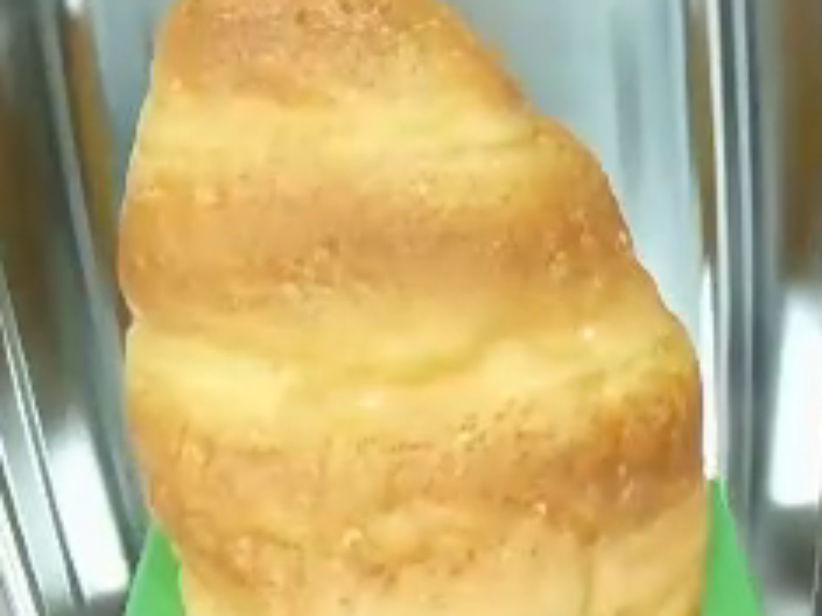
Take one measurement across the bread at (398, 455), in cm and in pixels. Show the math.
Actual size ≈ 5.1 cm
Edges: (158, 520), (699, 375)
Apparent size = sqrt((699 - 158)^2 + (520 - 375)^2) = 560 px
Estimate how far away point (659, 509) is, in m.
0.11
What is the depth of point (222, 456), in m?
0.10
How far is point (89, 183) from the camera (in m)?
0.20
